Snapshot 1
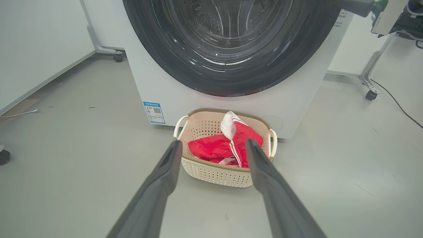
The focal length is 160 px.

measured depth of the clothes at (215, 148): 45 centimeters.
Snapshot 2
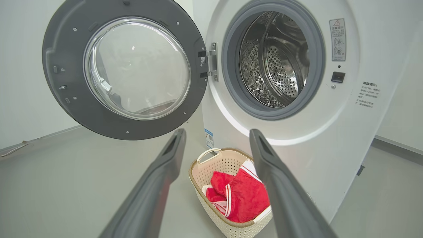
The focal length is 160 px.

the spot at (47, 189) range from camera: 67 centimeters.
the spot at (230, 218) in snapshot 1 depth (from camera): 42 centimeters.
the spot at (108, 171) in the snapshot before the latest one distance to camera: 43 centimeters.
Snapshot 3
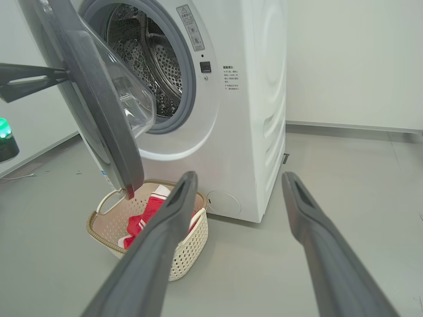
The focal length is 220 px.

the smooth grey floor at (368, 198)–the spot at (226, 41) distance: 63 centimeters.
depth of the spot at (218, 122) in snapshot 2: 65 centimeters.
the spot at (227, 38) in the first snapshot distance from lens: 39 centimeters.
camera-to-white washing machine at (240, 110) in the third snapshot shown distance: 44 centimeters.
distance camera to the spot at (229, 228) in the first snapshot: 40 centimeters.
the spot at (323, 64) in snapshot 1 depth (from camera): 37 centimeters.
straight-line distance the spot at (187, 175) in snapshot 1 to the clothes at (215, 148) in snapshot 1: 12 centimeters.
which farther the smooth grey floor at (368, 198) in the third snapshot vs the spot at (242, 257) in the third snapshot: The smooth grey floor at (368, 198) in the third snapshot.
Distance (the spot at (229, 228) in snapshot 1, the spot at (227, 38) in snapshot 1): 47 centimeters.
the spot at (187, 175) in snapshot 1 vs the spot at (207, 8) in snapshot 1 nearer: The spot at (207, 8) in snapshot 1.
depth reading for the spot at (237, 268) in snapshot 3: 53 centimeters.
